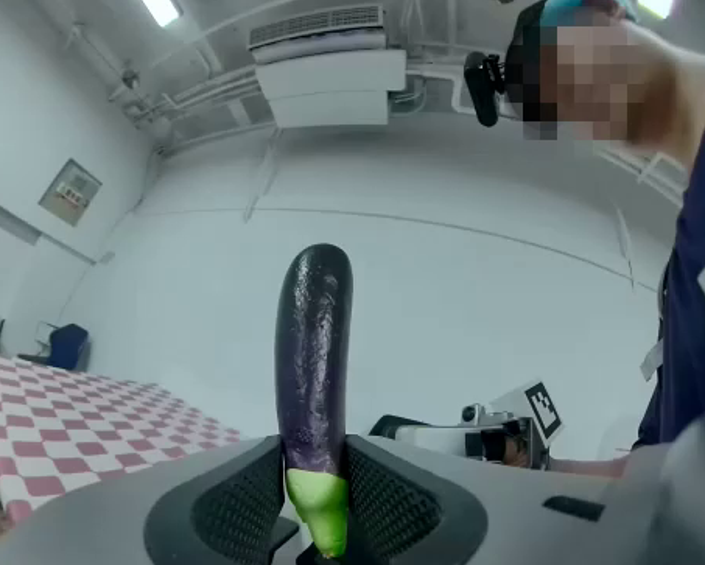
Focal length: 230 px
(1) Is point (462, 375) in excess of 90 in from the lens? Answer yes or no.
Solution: no
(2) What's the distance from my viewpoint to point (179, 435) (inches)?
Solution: 24.8 in
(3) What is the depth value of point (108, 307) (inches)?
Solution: 57.0 in
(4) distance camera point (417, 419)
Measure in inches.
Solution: 35.9 in
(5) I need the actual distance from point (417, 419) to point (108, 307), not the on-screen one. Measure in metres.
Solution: 2.588 m
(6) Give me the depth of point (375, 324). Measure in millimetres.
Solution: 1130 mm
